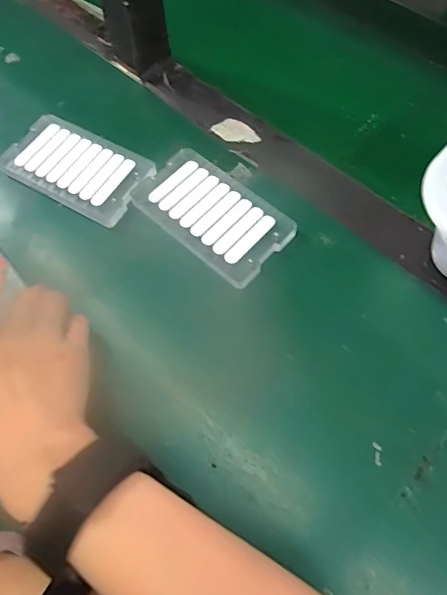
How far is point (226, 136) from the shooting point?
1.310 ft

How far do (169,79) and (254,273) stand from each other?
0.743 ft

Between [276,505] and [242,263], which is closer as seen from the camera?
[276,505]

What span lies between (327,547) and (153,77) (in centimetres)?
40.9

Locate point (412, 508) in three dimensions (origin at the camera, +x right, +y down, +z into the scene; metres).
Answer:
(0.112, 0.122, 0.280)

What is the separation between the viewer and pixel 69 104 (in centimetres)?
43.9

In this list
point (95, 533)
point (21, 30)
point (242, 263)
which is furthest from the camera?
point (21, 30)

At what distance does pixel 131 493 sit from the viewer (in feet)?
0.691

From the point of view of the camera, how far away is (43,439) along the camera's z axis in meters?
0.227

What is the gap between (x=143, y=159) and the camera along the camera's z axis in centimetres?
38.3

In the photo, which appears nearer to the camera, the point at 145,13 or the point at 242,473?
the point at 242,473

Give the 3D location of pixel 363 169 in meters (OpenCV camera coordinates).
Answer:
(0.119, -0.110, 0.376)

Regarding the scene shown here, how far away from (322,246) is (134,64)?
9.94 inches

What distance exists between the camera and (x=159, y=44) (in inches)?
16.53

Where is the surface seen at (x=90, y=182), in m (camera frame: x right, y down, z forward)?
(-0.111, -0.098, 0.378)

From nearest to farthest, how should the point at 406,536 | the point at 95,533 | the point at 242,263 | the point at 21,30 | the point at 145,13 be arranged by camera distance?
the point at 95,533, the point at 406,536, the point at 242,263, the point at 145,13, the point at 21,30

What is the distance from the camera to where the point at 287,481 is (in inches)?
11.37

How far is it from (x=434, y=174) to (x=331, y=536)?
0.741 ft

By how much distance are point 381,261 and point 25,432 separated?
0.261 m

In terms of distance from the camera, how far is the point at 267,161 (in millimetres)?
387

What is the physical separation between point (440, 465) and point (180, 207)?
25.2 centimetres

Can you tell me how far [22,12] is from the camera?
0.493 meters

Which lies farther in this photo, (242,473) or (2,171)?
(2,171)
